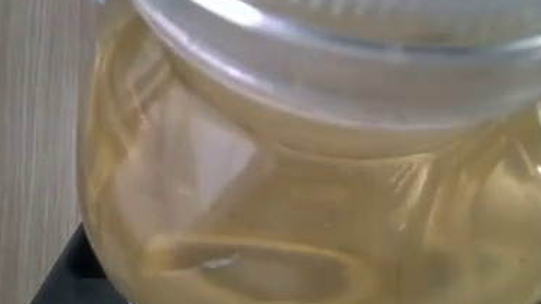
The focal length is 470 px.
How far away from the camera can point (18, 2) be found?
0.333 m

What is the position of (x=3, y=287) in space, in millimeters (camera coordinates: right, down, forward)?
(-149, 76, 254)

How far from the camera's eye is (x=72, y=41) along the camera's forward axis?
13.47 inches

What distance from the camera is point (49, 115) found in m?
0.310

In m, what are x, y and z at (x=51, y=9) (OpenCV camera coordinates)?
(-0.165, -0.107, 0.345)

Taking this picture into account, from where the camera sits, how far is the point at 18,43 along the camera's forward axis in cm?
32.0

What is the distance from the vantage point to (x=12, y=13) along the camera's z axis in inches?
12.90

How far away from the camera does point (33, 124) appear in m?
0.302

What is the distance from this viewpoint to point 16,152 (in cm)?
28.9

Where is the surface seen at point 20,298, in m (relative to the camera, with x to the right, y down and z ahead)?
(-0.141, 0.083, 0.256)

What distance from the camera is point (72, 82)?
328mm

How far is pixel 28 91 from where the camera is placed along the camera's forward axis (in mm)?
309
